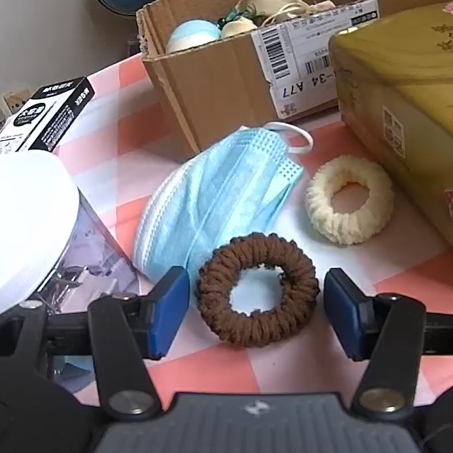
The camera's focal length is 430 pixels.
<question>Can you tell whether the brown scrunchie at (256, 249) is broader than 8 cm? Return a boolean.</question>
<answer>false</answer>
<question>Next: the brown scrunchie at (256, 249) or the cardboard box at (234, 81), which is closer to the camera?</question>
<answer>brown scrunchie</answer>
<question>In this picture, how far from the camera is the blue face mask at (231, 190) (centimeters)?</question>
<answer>18.0</answer>
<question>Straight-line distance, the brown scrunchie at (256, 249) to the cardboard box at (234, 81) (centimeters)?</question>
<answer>10.6</answer>
